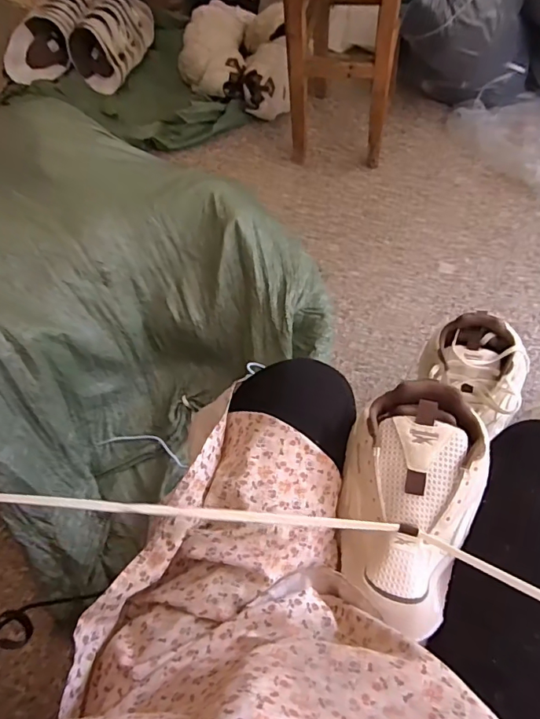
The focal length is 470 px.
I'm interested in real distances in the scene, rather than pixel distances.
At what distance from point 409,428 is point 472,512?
97 millimetres

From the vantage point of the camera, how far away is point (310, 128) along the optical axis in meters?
1.31

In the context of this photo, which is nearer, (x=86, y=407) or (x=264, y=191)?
(x=86, y=407)

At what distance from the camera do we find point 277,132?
54.46 inches

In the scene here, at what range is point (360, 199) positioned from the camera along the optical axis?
118.2 centimetres

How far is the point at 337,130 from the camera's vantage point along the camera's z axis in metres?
1.30

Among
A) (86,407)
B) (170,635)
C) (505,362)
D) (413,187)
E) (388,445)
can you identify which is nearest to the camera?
(170,635)

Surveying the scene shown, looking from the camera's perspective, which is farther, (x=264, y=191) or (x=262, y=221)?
(x=264, y=191)

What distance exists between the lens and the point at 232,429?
18.15 inches

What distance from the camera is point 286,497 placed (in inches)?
15.52

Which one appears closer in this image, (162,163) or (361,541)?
(361,541)

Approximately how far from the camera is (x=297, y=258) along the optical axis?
0.91m

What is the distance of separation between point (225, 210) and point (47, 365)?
0.40 m

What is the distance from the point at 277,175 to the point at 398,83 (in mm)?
500

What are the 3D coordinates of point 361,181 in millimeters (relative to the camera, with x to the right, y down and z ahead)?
(228, -444, 1216)

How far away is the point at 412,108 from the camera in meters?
1.42

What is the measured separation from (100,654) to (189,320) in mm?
614

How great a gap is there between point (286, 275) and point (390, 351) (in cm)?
26.2

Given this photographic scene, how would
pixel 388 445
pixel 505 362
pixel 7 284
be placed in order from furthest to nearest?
pixel 7 284, pixel 505 362, pixel 388 445

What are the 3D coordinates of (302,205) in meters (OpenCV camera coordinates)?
(0.079, -0.373, 1.183)

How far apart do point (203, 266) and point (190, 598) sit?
627 mm

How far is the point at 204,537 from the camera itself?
0.38 m

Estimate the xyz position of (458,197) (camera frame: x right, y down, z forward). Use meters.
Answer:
(0.446, -0.380, 1.142)
